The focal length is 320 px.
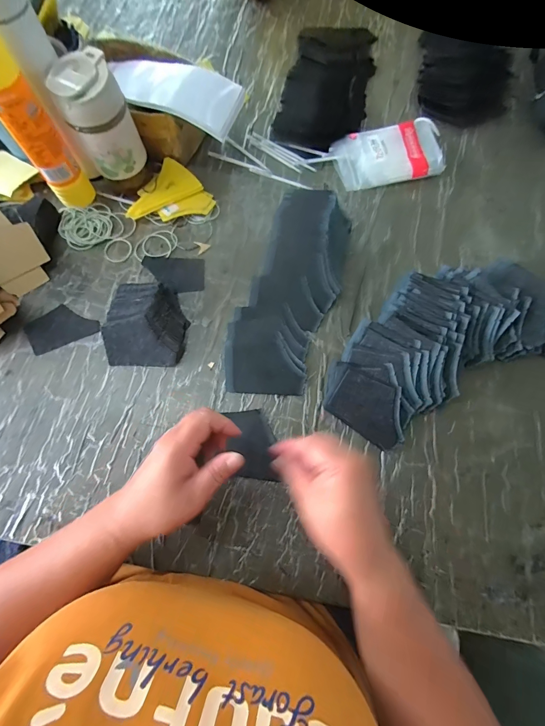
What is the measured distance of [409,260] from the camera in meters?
0.489

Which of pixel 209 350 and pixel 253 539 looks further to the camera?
pixel 209 350

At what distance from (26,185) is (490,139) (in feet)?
2.540

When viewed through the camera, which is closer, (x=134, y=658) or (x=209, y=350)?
(x=134, y=658)

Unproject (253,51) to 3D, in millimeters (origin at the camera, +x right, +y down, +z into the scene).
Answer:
(-38, -607, 631)

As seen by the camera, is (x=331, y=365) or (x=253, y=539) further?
(x=331, y=365)

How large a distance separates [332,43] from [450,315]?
59.7cm

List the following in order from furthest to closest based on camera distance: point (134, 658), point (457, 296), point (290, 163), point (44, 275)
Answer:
point (290, 163), point (44, 275), point (457, 296), point (134, 658)

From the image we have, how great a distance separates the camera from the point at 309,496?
0.921 ft

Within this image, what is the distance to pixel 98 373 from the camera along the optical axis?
0.434 meters

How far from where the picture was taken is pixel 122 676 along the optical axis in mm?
190

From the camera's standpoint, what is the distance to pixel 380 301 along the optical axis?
1.537 ft

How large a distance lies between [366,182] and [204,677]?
0.611 m

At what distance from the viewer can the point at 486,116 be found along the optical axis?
57.5cm

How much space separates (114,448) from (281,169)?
1.645 feet

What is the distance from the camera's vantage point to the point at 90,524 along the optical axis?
11.31 inches

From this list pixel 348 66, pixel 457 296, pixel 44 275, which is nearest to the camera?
pixel 457 296

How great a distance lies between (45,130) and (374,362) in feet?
1.694

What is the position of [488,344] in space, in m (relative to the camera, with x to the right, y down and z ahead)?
(0.273, -0.024, 0.411)

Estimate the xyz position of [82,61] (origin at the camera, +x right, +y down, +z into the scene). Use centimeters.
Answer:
(-23.0, -36.6, 39.4)

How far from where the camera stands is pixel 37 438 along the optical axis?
40.6 cm

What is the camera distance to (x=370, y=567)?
26.1 cm

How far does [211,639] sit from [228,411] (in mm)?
234
